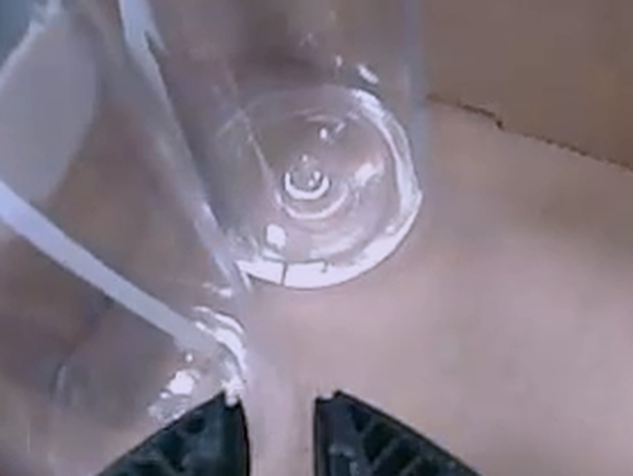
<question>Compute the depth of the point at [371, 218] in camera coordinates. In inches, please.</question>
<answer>6.9 inches.</answer>
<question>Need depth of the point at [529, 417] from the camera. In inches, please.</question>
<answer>6.2 inches.</answer>
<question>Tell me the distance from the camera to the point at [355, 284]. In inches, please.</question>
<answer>6.8 inches.</answer>
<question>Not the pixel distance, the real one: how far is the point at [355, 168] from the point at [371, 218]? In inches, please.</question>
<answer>0.4 inches.</answer>
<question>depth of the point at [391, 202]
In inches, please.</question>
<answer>6.9 inches.</answer>
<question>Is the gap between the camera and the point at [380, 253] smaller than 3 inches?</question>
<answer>No.</answer>
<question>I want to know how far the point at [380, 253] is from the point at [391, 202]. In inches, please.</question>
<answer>0.3 inches.</answer>
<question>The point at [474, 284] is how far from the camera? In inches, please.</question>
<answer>6.6 inches.</answer>
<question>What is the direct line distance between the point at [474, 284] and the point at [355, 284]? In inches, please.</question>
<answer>0.8 inches.</answer>
